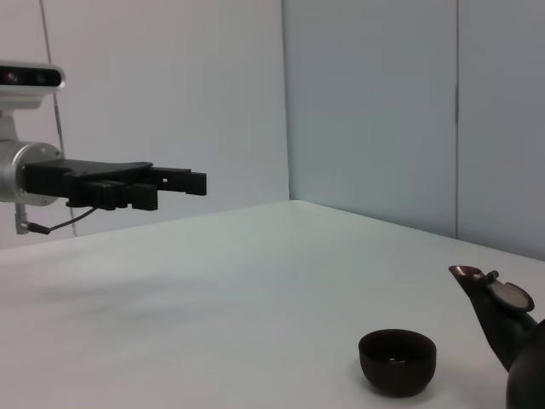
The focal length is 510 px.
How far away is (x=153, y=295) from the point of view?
0.546m

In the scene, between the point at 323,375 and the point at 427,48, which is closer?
the point at 323,375

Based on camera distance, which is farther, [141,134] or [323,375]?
[141,134]

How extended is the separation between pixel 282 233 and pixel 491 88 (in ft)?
1.125

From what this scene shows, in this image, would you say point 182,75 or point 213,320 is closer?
point 213,320

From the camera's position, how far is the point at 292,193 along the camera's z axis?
100.7 cm

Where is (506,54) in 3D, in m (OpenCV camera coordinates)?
(0.259, -0.171, 0.592)

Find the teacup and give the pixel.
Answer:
(397, 360)

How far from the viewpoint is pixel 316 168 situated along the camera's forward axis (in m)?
0.933

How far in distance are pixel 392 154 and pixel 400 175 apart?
0.034m

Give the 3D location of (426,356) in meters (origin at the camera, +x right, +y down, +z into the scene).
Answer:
(0.099, 0.101, 0.347)

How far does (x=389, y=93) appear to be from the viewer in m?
0.755

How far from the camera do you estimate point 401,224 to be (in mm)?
784

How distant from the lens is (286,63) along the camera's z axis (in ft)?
3.082

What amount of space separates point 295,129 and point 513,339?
2.357 feet

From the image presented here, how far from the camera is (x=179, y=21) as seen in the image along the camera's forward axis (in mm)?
827

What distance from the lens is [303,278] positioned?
0.574 meters

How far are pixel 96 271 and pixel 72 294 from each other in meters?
0.076
